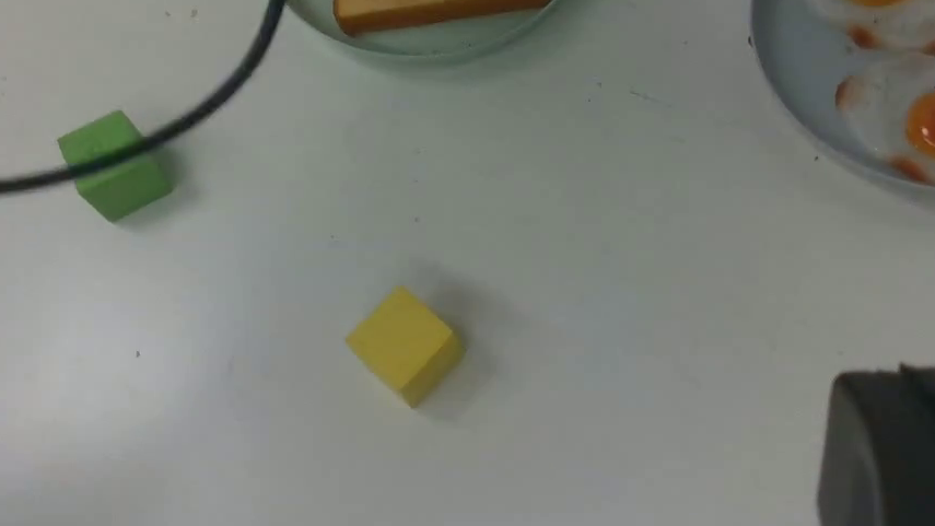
For the yellow cube at pixel <404, 340>, the width is 4.4 cm.
